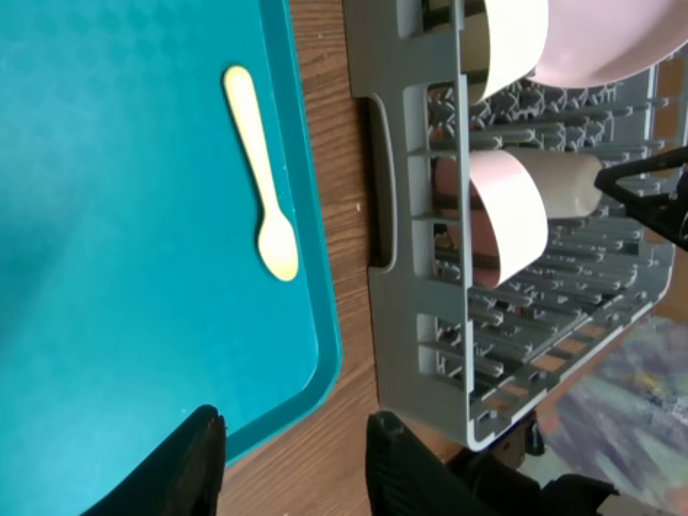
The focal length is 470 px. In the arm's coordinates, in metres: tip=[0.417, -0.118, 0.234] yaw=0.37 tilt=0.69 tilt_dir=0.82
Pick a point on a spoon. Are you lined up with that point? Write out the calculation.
Spoon: at (277, 246)
Spot straight below the gripper: (58, 260)
Offset right in the picture: about 0.153 m
Offset up in the picture: about -0.001 m
Picture right, in the arm's axes = (cos(yaw), sin(yaw)) = (cos(0.37), sin(0.37)) = (0.932, 0.362)
Picture up, in the arm's axes = (-sin(yaw), cos(yaw)) = (-0.362, 0.932)
Move = offset right * picture right + offset up * picture up = 0.153 * (0.932, 0.362) + (-0.001) * (-0.362, 0.932) = (0.143, 0.054) m
Target = tip + move = (0.417, -0.118) + (0.143, 0.054) = (0.560, -0.064) m
Distance to move = sqrt(0.143^2 + 0.054^2) = 0.153 m
Lined up (within 0.02 m)? 0.153 >= 0.02, so no
